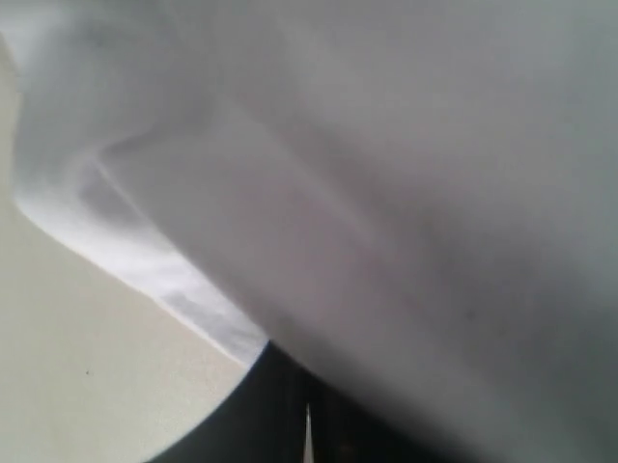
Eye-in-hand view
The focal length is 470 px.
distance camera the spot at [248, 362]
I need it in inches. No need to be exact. about 4in
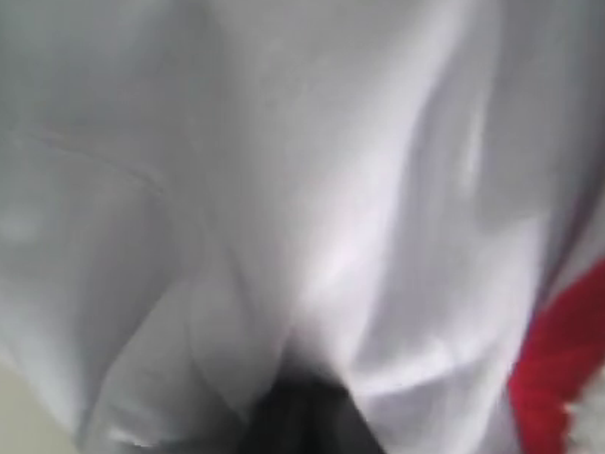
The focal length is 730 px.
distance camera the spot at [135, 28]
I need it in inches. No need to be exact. about 5in
